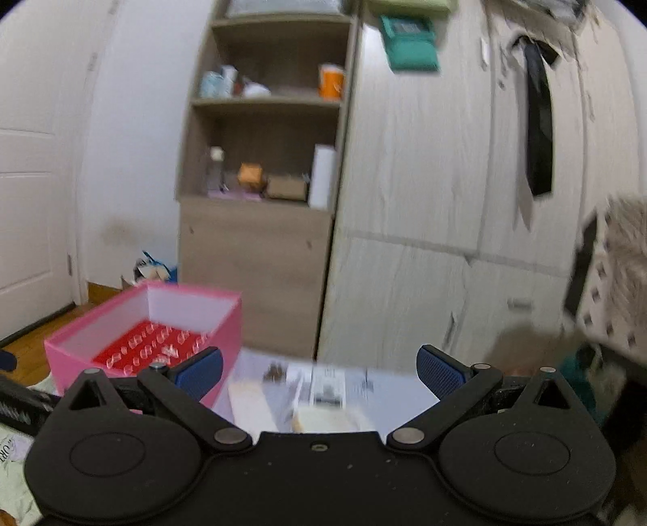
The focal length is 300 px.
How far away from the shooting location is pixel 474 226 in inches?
28.17

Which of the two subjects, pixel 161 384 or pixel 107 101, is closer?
pixel 161 384

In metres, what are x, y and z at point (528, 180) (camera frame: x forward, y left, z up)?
(0.601, -0.535, 0.255)

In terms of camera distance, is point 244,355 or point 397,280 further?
point 397,280

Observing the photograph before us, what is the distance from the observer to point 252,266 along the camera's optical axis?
32.44 inches

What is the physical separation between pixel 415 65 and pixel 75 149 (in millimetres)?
1535

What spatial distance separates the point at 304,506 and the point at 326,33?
1089mm

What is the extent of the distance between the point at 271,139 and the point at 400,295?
70.5 cm

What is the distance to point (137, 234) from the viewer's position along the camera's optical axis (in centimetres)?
123.0

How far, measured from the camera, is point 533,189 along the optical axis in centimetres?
58.6

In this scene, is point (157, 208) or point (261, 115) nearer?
point (261, 115)

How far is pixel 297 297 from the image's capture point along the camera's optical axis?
0.832 meters

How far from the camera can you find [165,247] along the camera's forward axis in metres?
1.229

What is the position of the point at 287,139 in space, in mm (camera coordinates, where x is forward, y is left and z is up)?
(991, 114, 501)

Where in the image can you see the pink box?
(227, 323)

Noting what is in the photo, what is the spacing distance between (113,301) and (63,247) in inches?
48.06

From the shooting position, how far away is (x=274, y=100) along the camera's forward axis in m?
0.736

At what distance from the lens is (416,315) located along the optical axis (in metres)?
0.786
